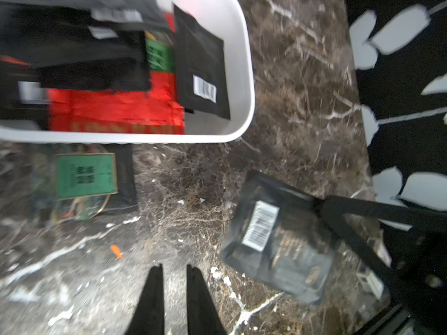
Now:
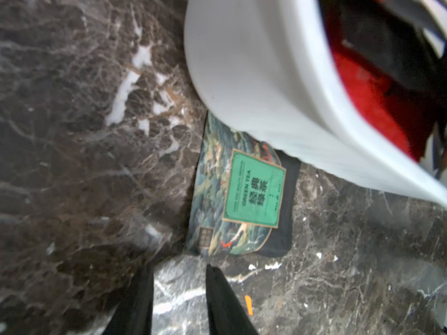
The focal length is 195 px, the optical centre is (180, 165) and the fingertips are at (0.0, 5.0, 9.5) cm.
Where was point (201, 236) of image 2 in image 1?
[41, 215]
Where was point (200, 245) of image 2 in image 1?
[43, 220]
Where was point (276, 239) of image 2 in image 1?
[117, 200]
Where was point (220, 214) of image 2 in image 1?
[53, 197]
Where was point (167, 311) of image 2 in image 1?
[36, 270]
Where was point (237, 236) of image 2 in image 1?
[74, 207]
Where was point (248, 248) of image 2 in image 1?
[91, 212]
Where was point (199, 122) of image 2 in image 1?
[25, 147]
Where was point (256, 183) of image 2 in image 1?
[82, 169]
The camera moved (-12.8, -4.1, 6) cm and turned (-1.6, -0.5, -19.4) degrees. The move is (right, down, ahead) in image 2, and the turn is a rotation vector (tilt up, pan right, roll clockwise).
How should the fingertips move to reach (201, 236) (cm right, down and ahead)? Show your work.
In image 1: (41, 215)
Lens distortion: small
Corrected for the turn = (41, 215) rotated by (1.6, 0.5, 19.4) degrees = (36, 161)
Parallax in x = 36 - 201 = -165 px
Pixels from centre = 36 - 180 = -144 px
Depth = (focal length * move right - pixels from centre * move ahead) / parallax = (195 * (-12.8) - (-144) * 6) / (-165) = (-2496 - (-864)) / (-165) = -1632 / (-165) = 9.9 cm
Right of the camera ≈ 1.1 cm
Down from the camera ≈ 3.4 cm
From the fingertips = (right, down, depth) - fingertips = (1.1, 3.4, 9.9) - (0.0, 5.0, 9.5) = (1.1, -1.6, 0.4) cm
Between the fingers? maybe
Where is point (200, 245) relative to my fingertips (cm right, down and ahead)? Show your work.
In image 1: (43, 220)
Lens distortion: small
Corrected for the turn = (43, 220) rotated by (1.6, 0.5, 19.4) degrees = (37, 166)
Parallax in x = 37 - 200 = -163 px
Pixels from centre = 37 - 180 = -143 px
Depth = (focal length * move right - pixels from centre * move ahead) / parallax = (195 * (-12.8) - (-143) * 6) / (-163) = (-2496 - (-858)) / (-163) = -1638 / (-163) = 10.0 cm
Right of the camera ≈ 1.1 cm
Down from the camera ≈ 3.9 cm
From the fingertips = (right, down, depth) - fingertips = (1.1, 3.9, 10.0) - (0.0, 5.0, 9.5) = (1.1, -1.1, 0.5) cm
Between the fingers? maybe
